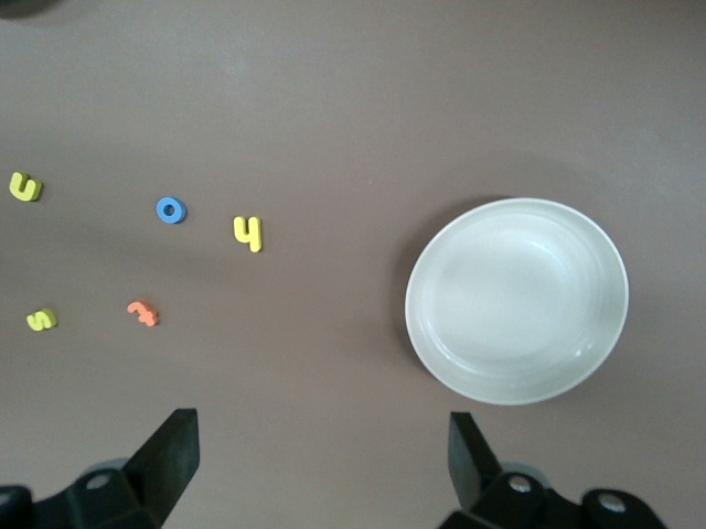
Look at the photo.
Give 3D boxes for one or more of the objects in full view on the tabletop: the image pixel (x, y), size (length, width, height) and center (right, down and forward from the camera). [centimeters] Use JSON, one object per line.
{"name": "white plate", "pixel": [514, 301], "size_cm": [19.4, 19.2, 2.3], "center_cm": [14.9, 3.8, 40.0]}

